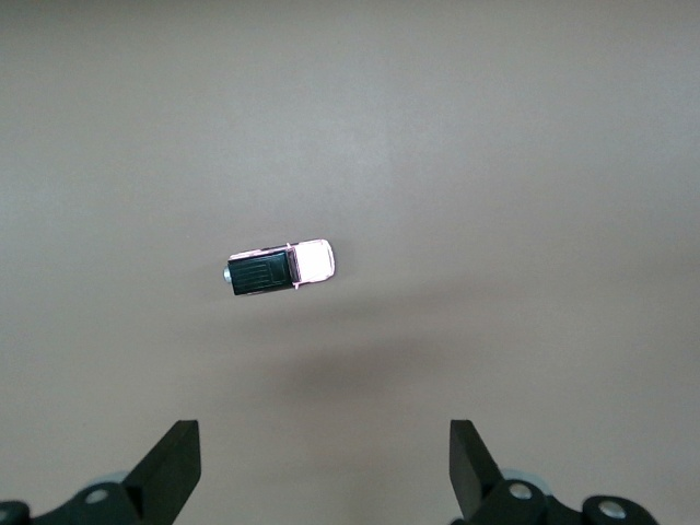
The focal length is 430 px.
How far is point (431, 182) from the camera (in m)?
0.537
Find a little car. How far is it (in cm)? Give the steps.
Position in the image: (286, 267)
Edges: (224, 274), (334, 260)
Span in the image = √((334 - 224)² + (274 - 260)²) = 111 px
Physical span ≈ 13.4 cm
Depth = focal length · physical span / span in the image = 430 · 13.4 / 111 = 51.9 cm
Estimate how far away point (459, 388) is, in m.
0.571
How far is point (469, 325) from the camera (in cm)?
56.1
